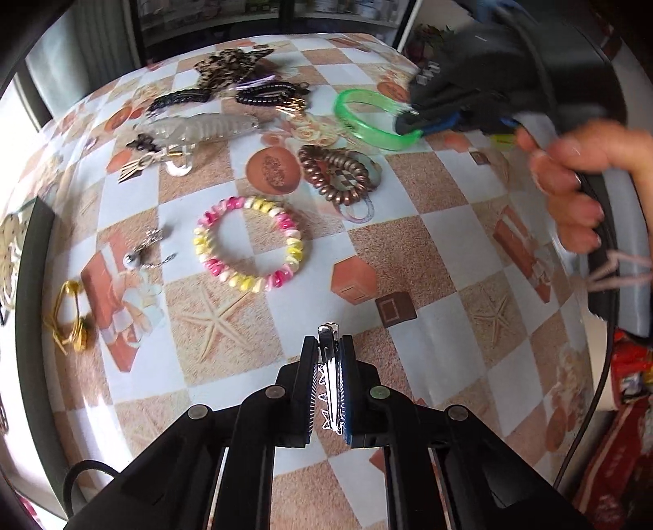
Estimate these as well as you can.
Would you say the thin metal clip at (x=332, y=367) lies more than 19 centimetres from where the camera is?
no
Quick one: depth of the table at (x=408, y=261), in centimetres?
16.9 centimetres
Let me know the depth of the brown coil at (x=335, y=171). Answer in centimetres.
18.5 centimetres
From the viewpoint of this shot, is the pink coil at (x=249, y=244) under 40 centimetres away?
yes
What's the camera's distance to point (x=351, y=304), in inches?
6.0 inches
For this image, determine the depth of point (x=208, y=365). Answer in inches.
5.0 inches
